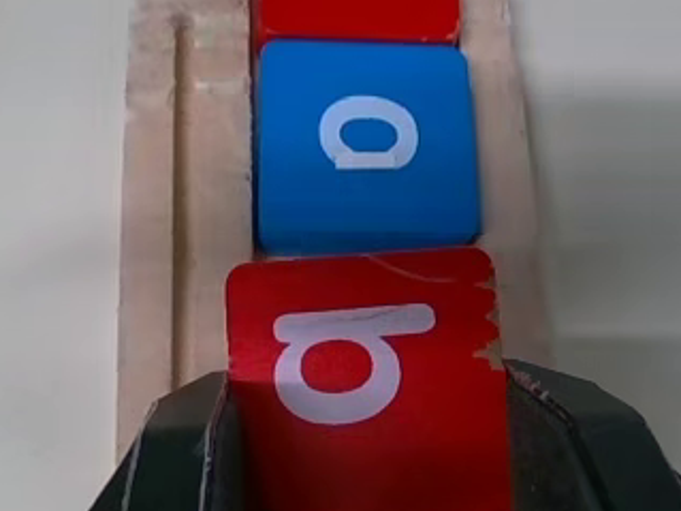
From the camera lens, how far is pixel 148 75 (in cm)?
13.8

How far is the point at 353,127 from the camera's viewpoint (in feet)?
0.43

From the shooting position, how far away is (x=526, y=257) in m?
0.14

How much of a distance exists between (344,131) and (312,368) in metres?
0.04

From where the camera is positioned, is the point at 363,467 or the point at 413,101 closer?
the point at 363,467

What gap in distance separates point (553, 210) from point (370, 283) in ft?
0.17

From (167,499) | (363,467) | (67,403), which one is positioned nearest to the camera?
(167,499)

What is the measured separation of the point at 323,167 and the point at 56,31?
56 mm

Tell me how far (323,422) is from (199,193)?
50 millimetres

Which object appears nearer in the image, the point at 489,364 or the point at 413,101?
the point at 489,364

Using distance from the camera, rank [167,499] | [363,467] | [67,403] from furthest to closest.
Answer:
[67,403] → [363,467] → [167,499]

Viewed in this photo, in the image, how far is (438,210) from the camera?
127 mm

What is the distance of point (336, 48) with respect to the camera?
13.5cm

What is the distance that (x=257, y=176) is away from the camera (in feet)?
0.42

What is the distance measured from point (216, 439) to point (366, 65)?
0.07 metres

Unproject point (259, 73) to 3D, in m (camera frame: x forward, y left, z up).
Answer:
(0.134, 0.013, 0.028)

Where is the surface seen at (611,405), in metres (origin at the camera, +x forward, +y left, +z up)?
(0.082, -0.026, -0.015)

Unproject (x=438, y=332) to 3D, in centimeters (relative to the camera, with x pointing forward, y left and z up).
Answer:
(10.0, -1.1, -0.9)

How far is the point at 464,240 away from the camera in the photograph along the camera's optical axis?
0.416ft

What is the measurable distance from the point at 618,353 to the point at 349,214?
0.05 m

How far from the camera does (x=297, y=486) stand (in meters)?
0.09

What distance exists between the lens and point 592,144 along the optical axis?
14.7 centimetres

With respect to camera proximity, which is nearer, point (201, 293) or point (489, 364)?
point (489, 364)
